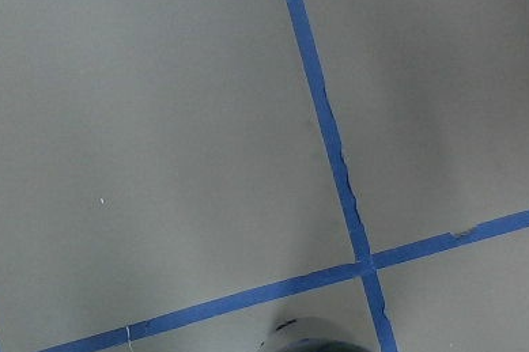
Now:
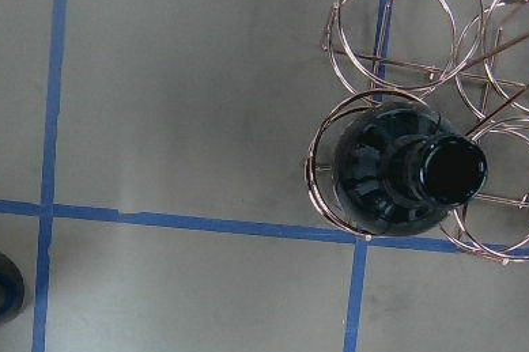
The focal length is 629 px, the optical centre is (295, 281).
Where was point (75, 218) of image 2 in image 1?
[400, 262]
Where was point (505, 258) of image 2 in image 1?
out of view
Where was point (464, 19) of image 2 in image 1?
out of view
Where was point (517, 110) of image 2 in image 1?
out of view
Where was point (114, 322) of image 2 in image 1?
out of view
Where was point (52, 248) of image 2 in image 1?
[387, 307]
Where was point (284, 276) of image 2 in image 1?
out of view
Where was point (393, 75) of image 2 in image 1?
out of view
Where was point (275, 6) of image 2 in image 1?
out of view
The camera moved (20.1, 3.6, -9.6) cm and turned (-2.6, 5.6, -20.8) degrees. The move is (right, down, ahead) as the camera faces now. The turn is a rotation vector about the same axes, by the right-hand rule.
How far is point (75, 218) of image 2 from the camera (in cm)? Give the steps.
Match in image 1: (400, 262)
Lens distortion: small
With the camera's turn undone = (400, 262) rotated by (2.6, -5.6, 20.8) degrees = (344, 262)
Shift in x = 344 − 75 = 269 px
Pixels from centre = 344 − 295 = 49 px
Depth = (focal length × move right − pixels from centre × move ahead) ÷ shift = (629 × 20.1 − 49 × (-9.6)) ÷ 269 = (12642.9 − (-470.4)) ÷ 269 = 13113.3 ÷ 269 = 48.7 cm
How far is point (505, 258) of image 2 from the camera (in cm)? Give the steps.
Match in image 1: out of view, so can't triangulate
Depth by eye ≈ 37.9 cm
